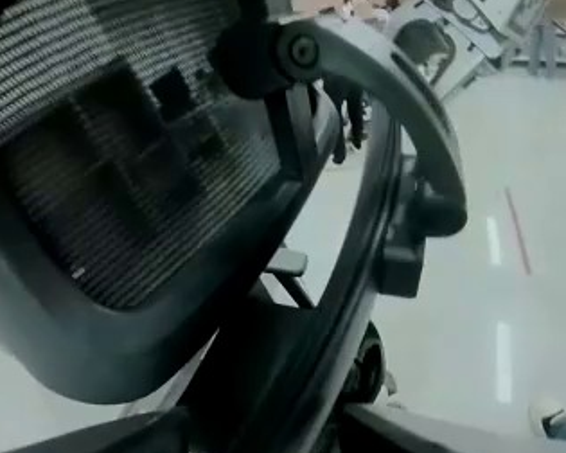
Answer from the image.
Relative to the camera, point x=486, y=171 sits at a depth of 1.79 m.
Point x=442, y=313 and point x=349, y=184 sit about 1.28 m from each other.
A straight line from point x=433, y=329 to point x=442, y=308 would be 0.12 m long.
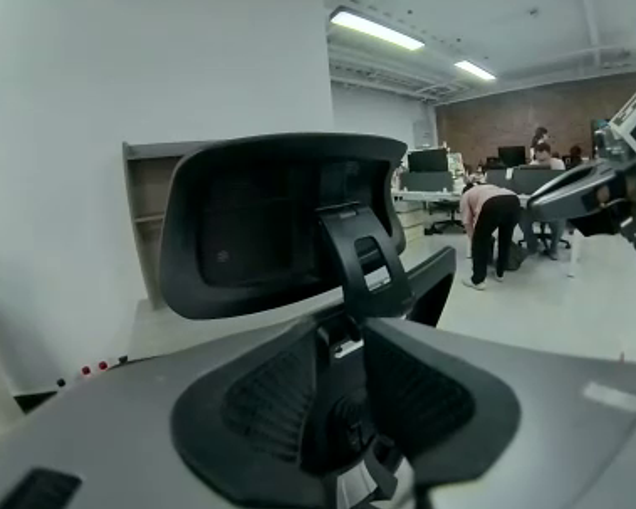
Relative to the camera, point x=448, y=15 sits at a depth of 1.96 m.
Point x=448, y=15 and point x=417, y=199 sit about 2.45 m from each other.
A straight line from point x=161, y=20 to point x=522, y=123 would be 5.48 m long.
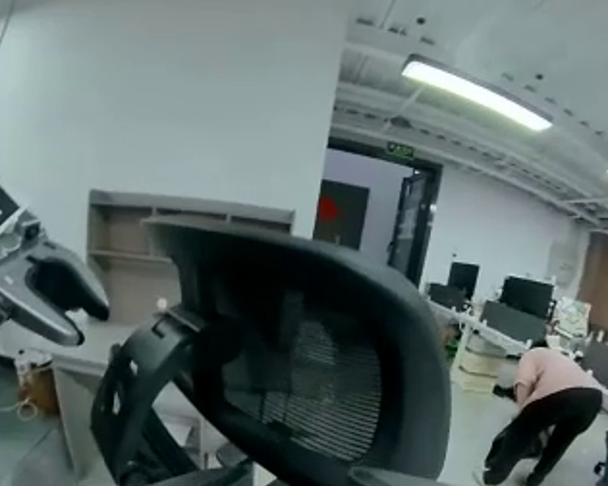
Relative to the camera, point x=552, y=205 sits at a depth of 4.29 m.
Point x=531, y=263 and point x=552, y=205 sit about 1.10 m from each other.
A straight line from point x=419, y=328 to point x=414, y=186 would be 4.83 m long.
